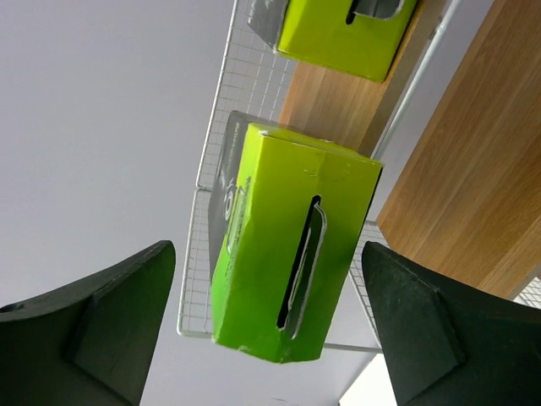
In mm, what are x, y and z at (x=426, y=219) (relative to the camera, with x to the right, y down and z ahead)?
(165, 19, 347)

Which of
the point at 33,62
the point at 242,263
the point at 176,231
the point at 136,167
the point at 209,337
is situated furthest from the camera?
the point at 176,231

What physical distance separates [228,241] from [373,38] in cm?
11.4

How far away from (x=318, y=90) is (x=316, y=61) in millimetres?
102

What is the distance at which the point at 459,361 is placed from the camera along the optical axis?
0.071 metres

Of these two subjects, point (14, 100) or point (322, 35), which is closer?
point (322, 35)

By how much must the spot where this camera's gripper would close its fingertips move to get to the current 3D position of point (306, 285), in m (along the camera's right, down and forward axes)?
(0.019, 0.017, -0.009)

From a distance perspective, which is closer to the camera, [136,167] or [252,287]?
[252,287]

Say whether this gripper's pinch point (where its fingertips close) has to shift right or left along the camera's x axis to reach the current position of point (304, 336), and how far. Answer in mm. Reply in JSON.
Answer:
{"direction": "right", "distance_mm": 19}

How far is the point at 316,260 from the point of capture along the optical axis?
138 millimetres

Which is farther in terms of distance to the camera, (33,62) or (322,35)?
(33,62)

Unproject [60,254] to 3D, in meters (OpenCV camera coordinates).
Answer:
(-0.311, 0.078, 0.492)

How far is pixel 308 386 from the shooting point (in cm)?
82.9

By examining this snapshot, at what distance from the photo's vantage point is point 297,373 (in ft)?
2.567

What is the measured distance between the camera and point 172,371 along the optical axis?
0.709 meters

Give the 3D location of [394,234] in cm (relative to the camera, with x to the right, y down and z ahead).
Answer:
(15.0, 3.9, 39.6)

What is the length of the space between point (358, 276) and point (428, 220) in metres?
0.092

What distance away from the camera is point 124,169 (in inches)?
16.91

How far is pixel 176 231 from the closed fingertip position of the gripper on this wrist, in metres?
0.374

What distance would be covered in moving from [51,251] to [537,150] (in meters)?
0.586

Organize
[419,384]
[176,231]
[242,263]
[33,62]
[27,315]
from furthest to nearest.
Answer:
[176,231]
[33,62]
[242,263]
[419,384]
[27,315]

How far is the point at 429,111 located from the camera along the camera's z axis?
1.193ft

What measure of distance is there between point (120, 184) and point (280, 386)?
2.114 ft

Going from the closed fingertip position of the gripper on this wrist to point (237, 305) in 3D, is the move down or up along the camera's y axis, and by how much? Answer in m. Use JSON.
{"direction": "down", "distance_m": 0.026}

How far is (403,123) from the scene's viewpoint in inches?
14.66

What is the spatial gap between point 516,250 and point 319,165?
21.0 centimetres

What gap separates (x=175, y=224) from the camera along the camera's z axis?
0.490m
